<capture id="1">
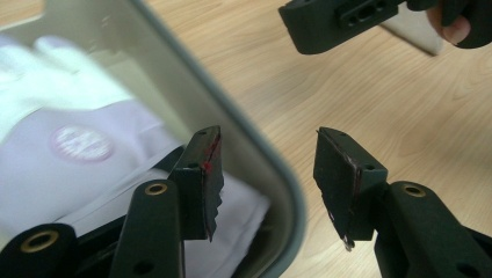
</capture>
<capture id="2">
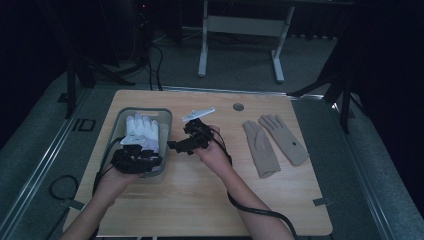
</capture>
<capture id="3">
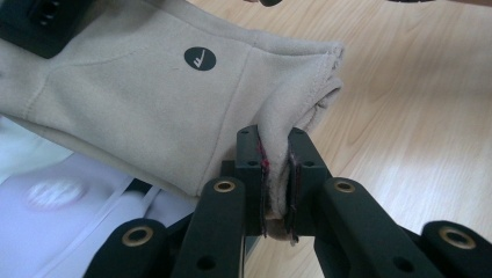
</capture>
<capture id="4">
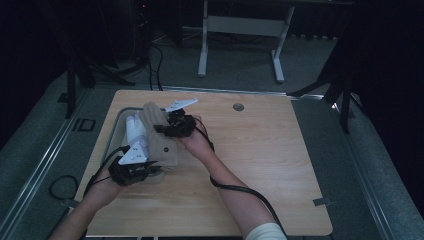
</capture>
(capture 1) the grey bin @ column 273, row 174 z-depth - 13.9 cm.
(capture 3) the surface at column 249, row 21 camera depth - 33.4 cm.
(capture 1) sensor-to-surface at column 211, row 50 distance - 28.6 cm.
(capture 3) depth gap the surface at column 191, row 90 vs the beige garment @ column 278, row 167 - 5.1 cm.
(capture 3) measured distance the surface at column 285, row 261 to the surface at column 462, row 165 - 17.5 cm.
